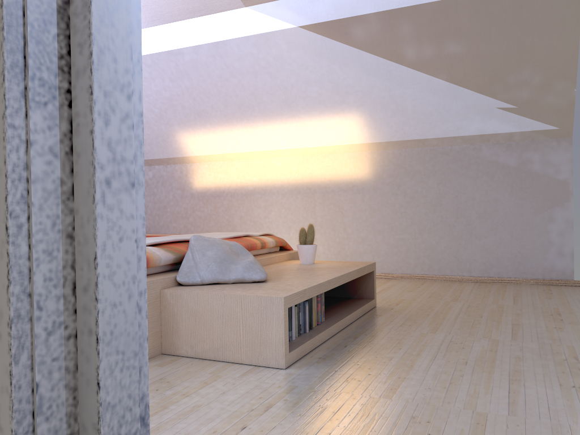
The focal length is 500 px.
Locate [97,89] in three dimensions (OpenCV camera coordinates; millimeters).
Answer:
(-233, -154, 607)

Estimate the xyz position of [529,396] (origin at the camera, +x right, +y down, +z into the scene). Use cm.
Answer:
(84, 63, 176)

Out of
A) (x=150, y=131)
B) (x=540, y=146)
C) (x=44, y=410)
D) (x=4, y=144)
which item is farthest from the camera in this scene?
(x=150, y=131)

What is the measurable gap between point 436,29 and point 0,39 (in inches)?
151

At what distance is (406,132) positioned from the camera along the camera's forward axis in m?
4.62

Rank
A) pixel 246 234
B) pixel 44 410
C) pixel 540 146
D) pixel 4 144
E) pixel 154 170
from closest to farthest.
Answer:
pixel 4 144, pixel 44 410, pixel 246 234, pixel 540 146, pixel 154 170

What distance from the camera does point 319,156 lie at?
511cm

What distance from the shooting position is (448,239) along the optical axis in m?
4.60

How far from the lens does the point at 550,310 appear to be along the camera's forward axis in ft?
10.6

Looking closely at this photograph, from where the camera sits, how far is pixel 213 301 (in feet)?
7.38

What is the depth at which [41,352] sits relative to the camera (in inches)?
22.5

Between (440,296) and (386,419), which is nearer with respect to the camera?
(386,419)

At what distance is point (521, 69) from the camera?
154 inches

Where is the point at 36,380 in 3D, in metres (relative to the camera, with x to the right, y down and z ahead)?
(-0.29, 0.18, 0.56)

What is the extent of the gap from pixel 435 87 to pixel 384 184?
1042 mm

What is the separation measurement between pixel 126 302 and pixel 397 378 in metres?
1.57

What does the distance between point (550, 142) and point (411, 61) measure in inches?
54.2

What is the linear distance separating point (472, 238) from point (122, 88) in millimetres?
4312

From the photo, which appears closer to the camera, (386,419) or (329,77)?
(386,419)

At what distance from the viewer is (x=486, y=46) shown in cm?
386

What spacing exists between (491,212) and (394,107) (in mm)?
1264

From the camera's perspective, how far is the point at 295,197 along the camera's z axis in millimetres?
5230
